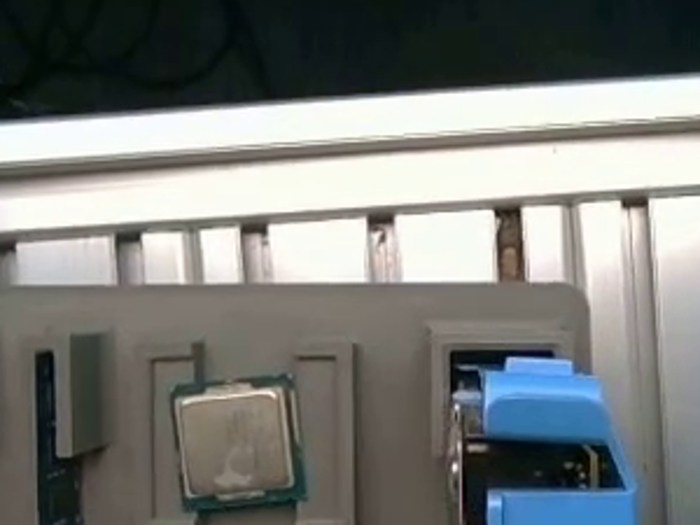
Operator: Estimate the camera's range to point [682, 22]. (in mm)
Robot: 1096
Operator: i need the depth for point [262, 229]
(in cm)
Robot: 29.8
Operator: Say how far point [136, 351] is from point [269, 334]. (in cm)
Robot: 3.9
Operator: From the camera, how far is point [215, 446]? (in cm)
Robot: 27.3
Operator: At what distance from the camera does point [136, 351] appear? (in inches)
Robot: 11.1
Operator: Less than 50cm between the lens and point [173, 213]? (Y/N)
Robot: Y
